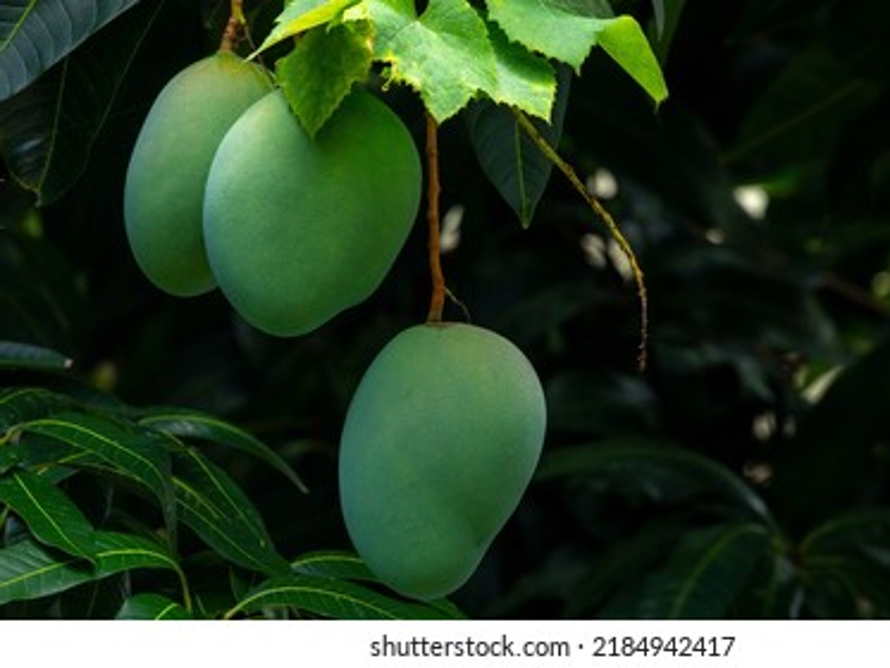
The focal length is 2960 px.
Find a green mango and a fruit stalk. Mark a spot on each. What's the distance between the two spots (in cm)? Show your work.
Green mango: pixel (437, 454), depth ≈ 119.0 cm
Fruit stalk: pixel (433, 220), depth ≈ 120.4 cm
Difference across the image ≈ 9.4 cm
Depth difference = 120.4 − 119.0 = 1.4 cm
Distance = √(difference across the image² + depth difference²) = √(9.4² + 1.4²) = 9.5 cm
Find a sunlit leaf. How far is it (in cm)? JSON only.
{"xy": [215, 435], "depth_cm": 147.1}
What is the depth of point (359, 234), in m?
1.16
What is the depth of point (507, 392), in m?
1.20
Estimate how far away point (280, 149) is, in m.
1.15
